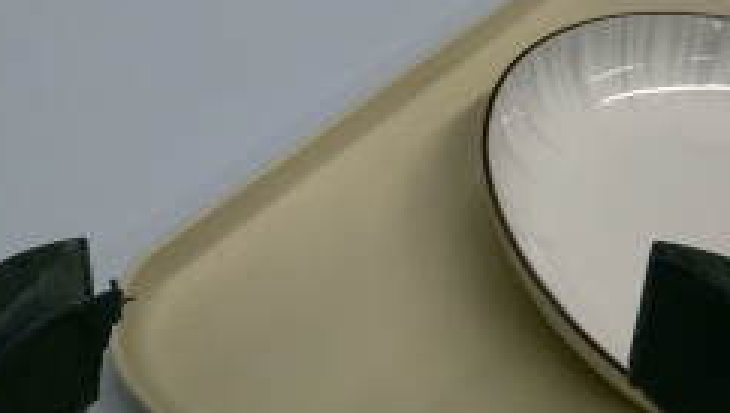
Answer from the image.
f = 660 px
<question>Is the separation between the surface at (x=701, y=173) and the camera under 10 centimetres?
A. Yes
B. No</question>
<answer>B</answer>
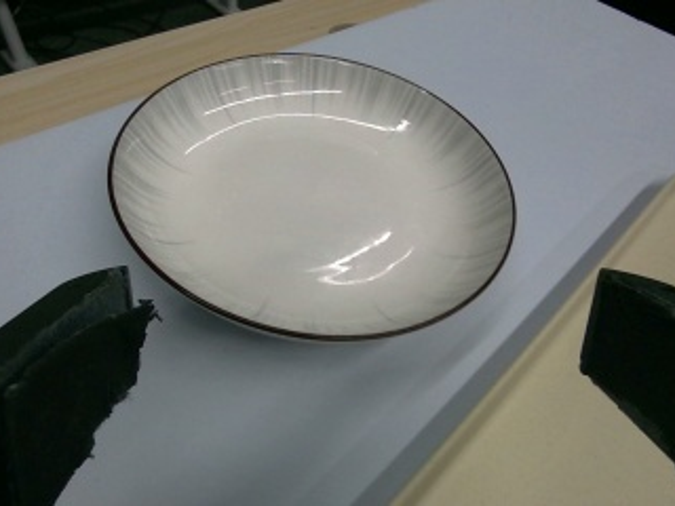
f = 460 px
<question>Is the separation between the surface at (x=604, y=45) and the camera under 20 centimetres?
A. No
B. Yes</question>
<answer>A</answer>
